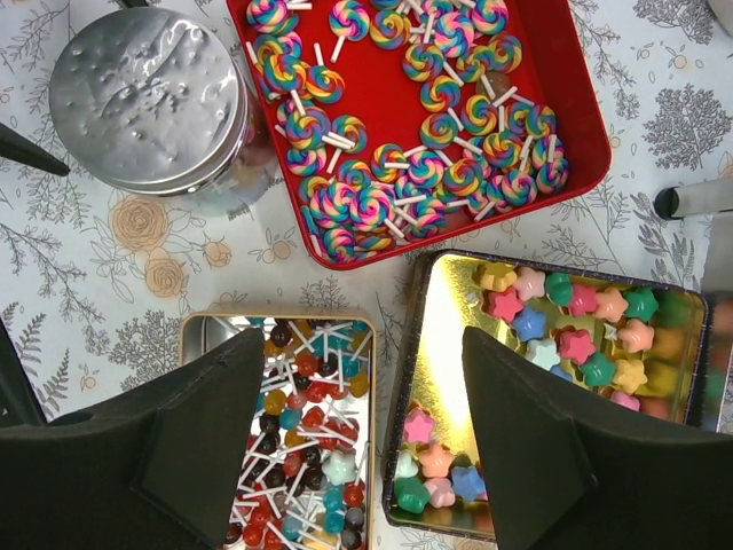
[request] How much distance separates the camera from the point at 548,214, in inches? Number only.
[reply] 12.3
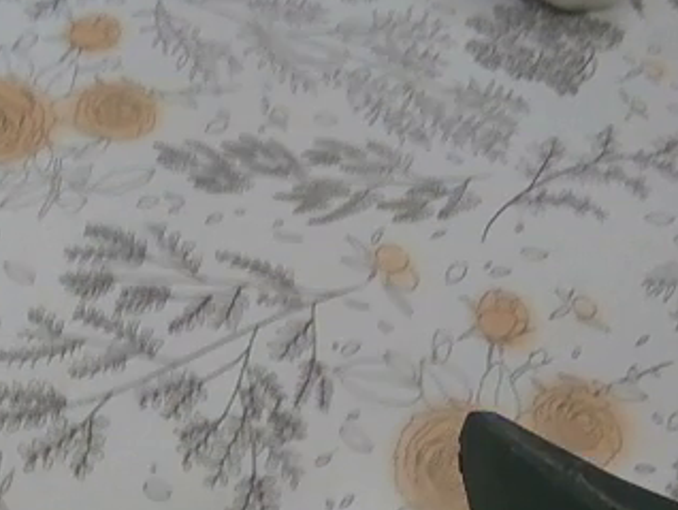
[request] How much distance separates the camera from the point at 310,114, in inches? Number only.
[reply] 11.8
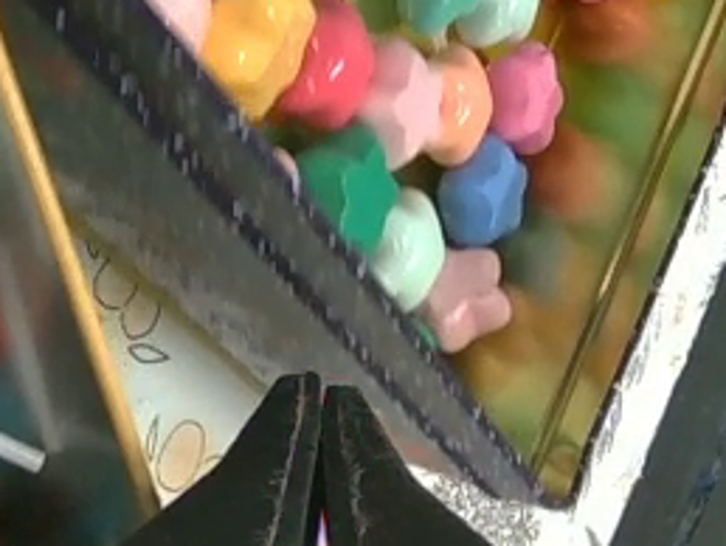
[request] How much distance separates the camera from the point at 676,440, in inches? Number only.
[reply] 16.0
